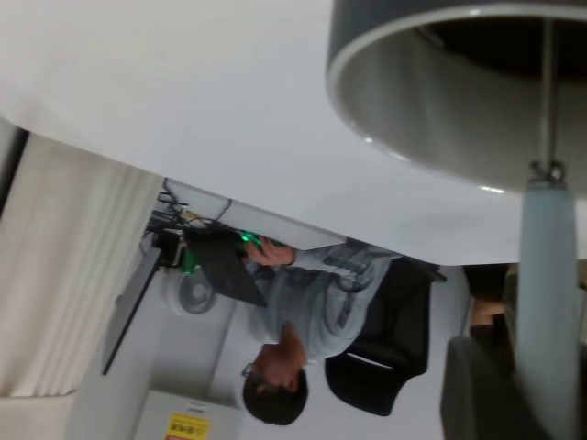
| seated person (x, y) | (293, 348) |
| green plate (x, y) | not in this picture |
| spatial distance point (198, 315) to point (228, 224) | 63 inches |
